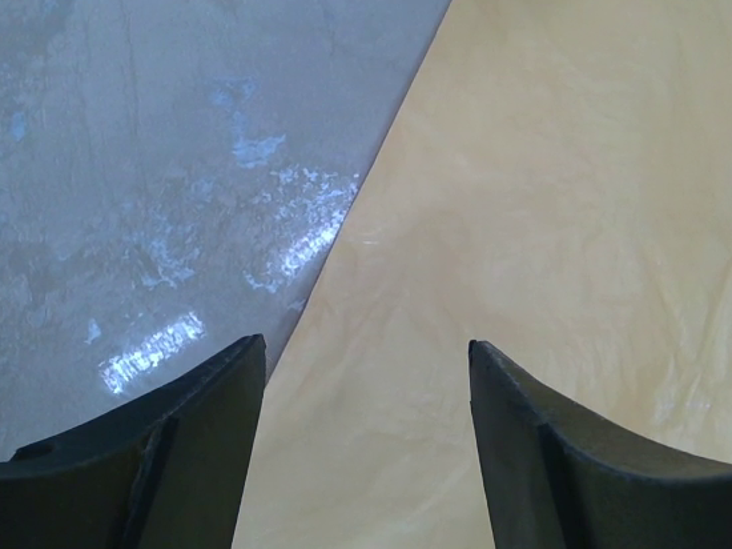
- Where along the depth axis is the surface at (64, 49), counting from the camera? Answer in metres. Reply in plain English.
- The scene depth at the surface at (64, 49) is 0.294 metres.
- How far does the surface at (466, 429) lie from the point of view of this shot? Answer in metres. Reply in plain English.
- In this image, the depth of the surface at (466, 429) is roughly 0.314 metres.
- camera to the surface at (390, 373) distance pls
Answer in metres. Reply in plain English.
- The estimated depth of the surface at (390, 373) from the camera is 0.309 metres.
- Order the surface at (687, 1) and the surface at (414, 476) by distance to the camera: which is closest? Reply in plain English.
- Of the surface at (687, 1) and the surface at (414, 476), the one in front from the camera's view is the surface at (414, 476).
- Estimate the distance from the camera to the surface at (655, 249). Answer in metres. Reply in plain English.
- The scene depth at the surface at (655, 249) is 0.353 metres.
